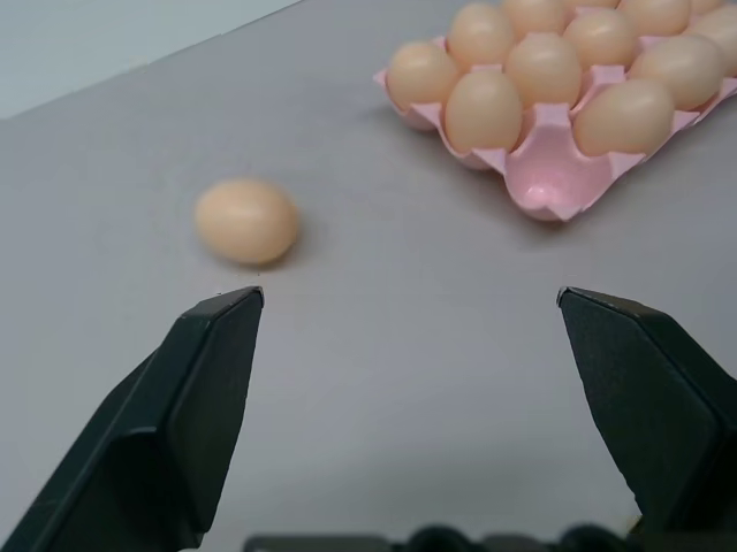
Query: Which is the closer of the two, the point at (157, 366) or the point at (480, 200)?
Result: point at (157, 366)
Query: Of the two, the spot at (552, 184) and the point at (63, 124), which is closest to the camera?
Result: spot at (552, 184)
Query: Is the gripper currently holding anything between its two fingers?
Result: No, it is not.
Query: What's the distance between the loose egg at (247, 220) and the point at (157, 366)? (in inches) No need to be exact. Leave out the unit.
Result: 5
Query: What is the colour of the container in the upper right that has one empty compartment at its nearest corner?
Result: Pink
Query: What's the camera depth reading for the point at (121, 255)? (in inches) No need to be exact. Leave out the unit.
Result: 9
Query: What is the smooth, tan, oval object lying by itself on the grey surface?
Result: An egg
